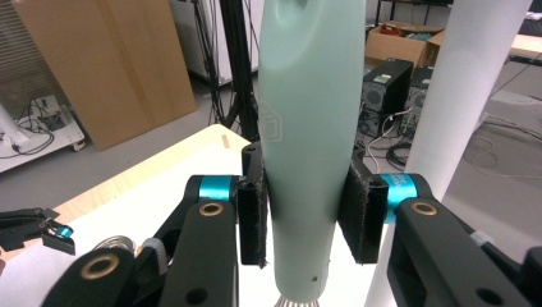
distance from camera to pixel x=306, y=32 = 6.3 centimeters
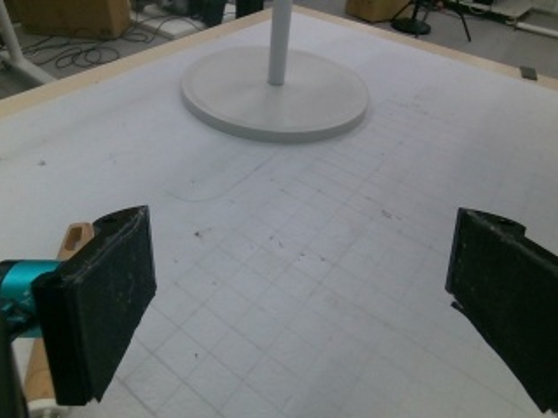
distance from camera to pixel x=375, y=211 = 30.2 centimeters
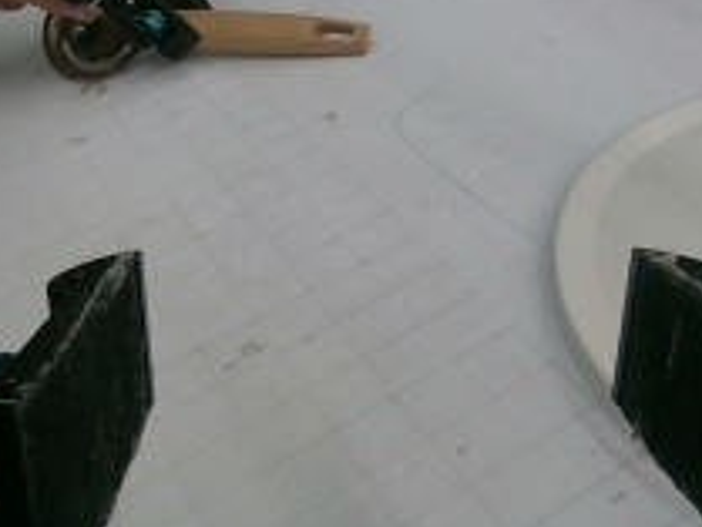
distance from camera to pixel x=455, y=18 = 41.2 centimeters
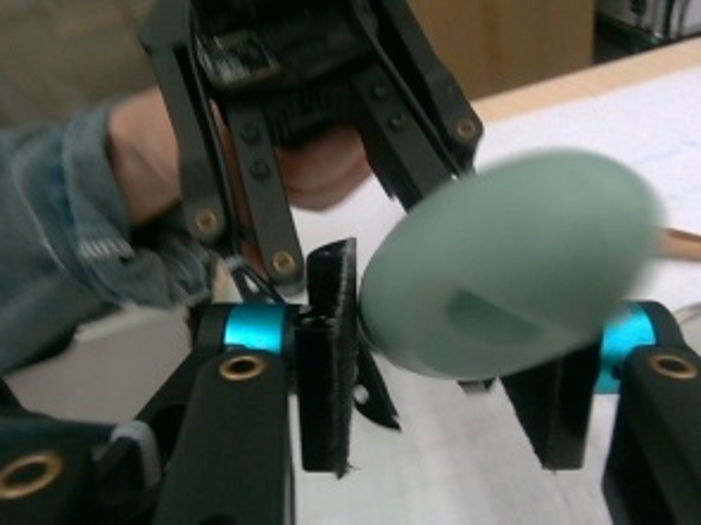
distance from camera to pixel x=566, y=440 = 8.1 centimeters
